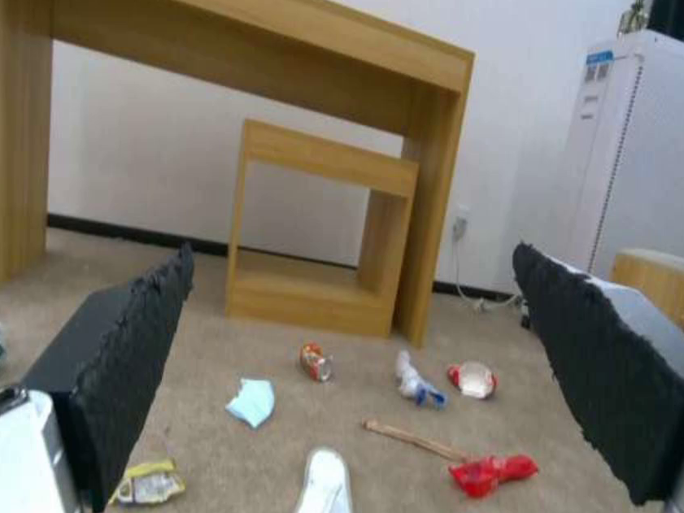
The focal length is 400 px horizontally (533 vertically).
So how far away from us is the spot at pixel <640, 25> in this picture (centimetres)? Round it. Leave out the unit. 167
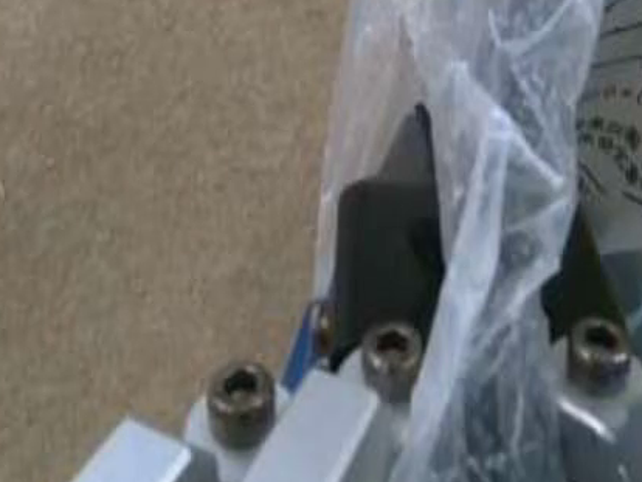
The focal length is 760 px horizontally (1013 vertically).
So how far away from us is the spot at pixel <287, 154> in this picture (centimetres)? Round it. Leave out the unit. 48
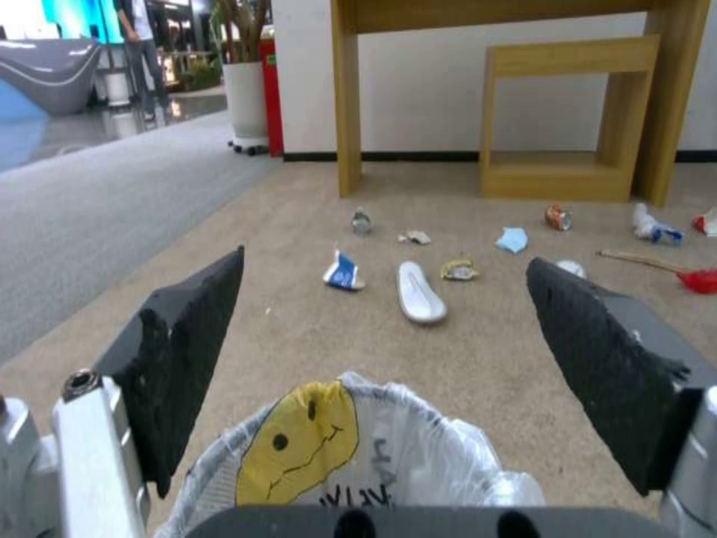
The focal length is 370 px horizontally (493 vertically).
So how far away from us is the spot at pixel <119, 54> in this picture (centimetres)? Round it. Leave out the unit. 609
